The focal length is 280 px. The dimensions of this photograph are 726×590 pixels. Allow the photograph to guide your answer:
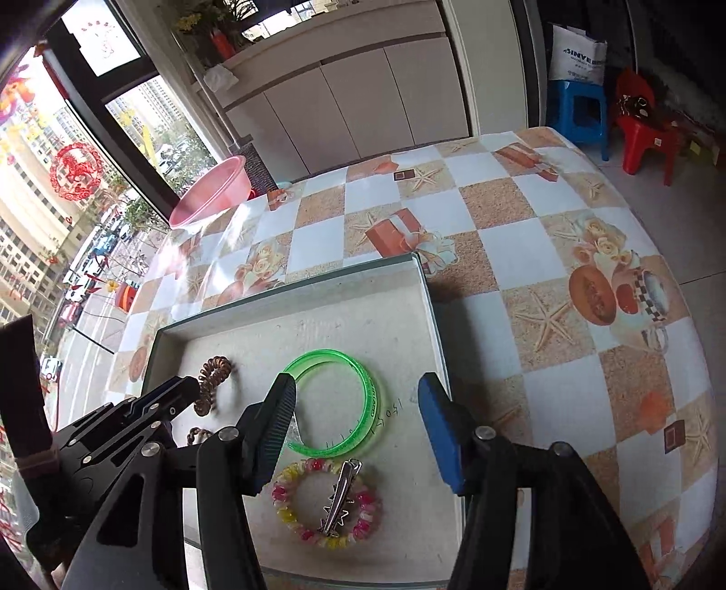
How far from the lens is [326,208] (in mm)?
315

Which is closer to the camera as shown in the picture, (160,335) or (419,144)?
(160,335)

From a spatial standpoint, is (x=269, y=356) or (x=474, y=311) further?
(x=269, y=356)

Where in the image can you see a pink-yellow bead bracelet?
(327, 504)

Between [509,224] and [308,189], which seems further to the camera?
[308,189]

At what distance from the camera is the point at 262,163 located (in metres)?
1.168

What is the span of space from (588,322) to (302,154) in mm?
1458

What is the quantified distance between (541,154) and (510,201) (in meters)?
0.118

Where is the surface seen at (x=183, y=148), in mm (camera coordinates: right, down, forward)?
(-891, -834, 1058)

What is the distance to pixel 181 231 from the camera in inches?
17.35

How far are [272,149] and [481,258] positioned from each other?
138.6 centimetres

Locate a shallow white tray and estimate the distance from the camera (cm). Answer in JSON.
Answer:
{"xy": [291, 295], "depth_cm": 22.6}

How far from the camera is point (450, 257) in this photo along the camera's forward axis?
0.222m

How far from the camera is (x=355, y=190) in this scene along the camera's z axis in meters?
0.316

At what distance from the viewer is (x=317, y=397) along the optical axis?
195mm

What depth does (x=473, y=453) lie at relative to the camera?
0.239 ft

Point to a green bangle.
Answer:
(340, 404)

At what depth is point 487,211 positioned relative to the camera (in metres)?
0.232

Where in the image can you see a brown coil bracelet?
[213, 377]

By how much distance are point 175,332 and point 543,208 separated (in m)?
0.406

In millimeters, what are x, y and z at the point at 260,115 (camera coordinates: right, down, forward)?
(-458, -933, 1047)
